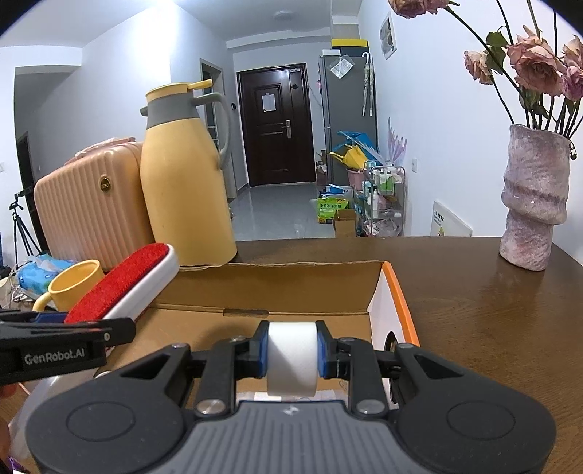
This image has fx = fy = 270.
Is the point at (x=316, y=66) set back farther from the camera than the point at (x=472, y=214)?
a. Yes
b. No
a. Yes
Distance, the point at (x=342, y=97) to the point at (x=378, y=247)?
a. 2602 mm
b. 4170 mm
a. 2602 mm
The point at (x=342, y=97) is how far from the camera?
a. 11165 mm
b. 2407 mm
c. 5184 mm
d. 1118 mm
b. 2407 mm
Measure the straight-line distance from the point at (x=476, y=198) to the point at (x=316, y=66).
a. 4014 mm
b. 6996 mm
a. 4014 mm
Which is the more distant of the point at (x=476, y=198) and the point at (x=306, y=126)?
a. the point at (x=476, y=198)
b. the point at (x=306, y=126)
b. the point at (x=306, y=126)
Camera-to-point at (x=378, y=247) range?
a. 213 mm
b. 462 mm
b. 462 mm
